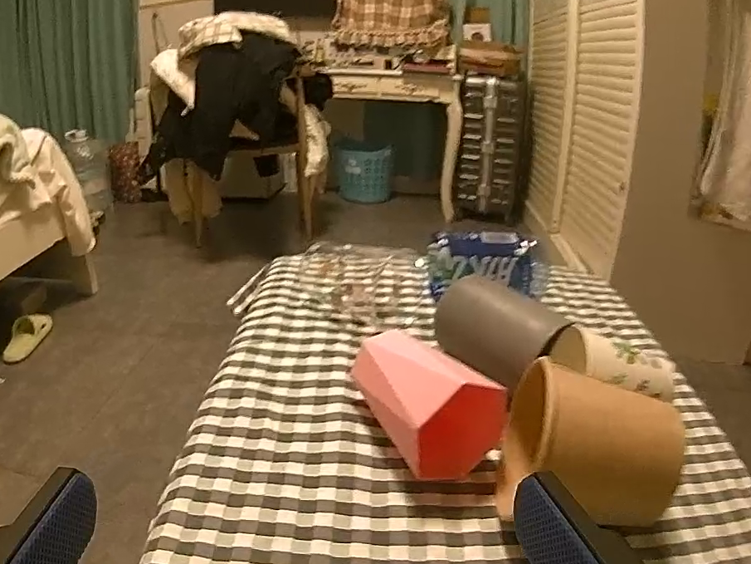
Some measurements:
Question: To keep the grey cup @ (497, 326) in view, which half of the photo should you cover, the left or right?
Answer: Left.

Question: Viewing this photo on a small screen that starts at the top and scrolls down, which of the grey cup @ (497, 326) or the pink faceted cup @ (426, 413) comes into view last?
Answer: The pink faceted cup.

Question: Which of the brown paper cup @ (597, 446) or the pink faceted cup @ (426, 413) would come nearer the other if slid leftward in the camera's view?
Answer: The brown paper cup.

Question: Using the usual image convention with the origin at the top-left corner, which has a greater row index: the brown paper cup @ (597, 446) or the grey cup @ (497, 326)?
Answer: The brown paper cup.

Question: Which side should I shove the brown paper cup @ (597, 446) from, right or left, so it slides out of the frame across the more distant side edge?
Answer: Right.

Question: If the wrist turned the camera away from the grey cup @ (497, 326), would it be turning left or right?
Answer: Left.

